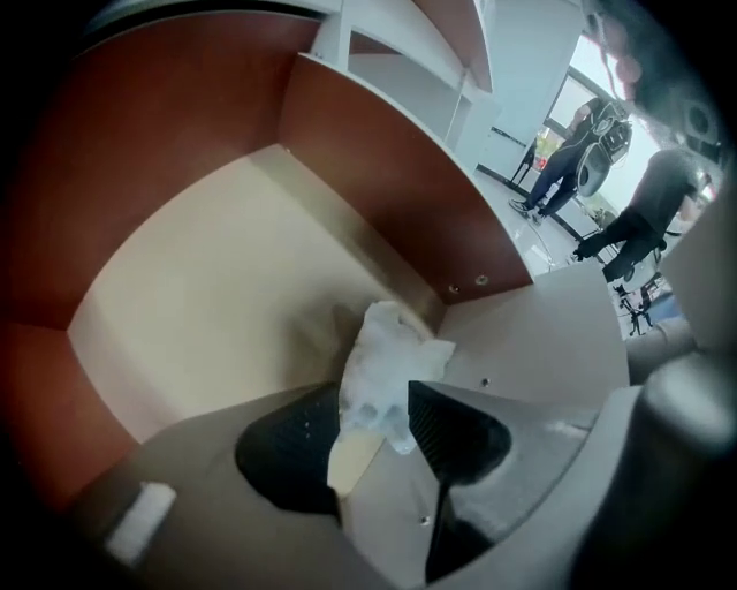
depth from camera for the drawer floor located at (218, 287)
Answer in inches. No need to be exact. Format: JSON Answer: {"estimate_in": 4}
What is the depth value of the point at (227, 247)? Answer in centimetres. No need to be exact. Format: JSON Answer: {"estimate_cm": 11}
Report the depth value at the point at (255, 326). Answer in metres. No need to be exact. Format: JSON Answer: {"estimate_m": 0.11}
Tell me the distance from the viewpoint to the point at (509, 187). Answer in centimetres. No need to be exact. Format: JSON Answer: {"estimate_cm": 173}
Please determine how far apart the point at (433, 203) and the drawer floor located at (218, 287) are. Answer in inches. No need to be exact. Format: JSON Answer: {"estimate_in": 7}
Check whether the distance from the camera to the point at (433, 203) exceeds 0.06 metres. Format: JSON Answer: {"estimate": true}
